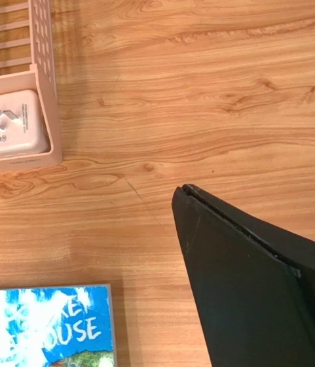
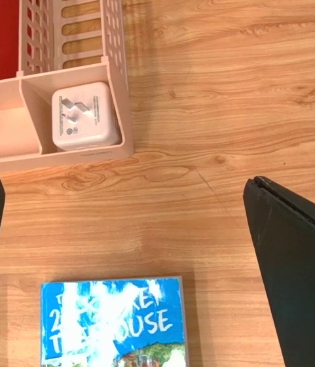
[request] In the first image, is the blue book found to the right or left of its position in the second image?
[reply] left
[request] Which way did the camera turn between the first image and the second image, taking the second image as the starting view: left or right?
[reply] right
